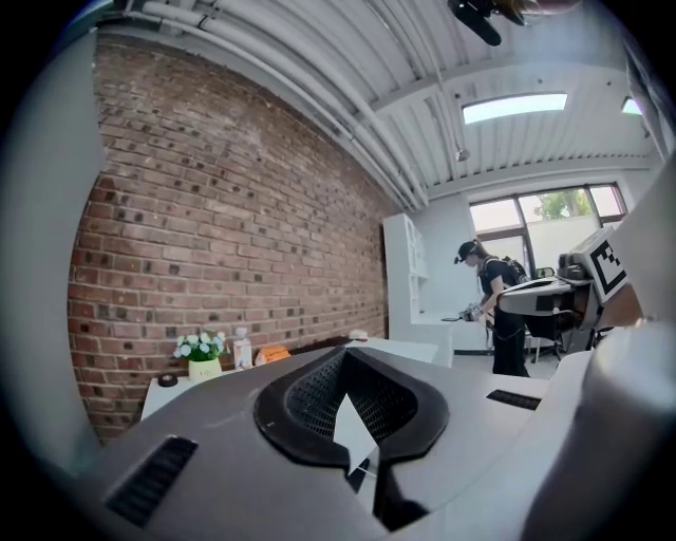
what is distance of point <246, 296> to the camera
Answer: roughly 66 cm
By what amount is point <439, 263> deeper than point <260, 199>?
Answer: roughly 162 cm
What's the straight distance from point <246, 296> over to point <310, 205>?
Answer: roughly 70 cm
Need depth of point <394, 129> from the camera.
Answer: roughly 148 cm
